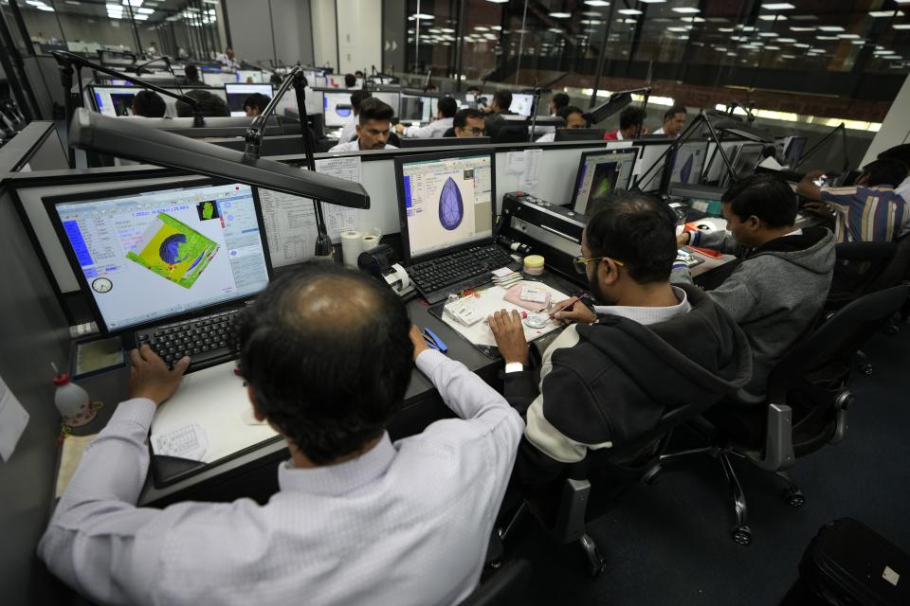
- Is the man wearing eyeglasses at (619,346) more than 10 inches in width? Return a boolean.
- true
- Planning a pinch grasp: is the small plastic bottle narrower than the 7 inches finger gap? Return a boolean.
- true
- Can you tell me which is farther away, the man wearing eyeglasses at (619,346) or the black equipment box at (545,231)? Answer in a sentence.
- For the man wearing eyeglasses at (619,346) versus the black equipment box at (545,231), the deeper object is the black equipment box.
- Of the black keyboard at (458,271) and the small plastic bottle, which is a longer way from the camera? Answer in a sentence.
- Ranking the black keyboard at (458,271) and the small plastic bottle by depth, the farther comes out as the black keyboard.
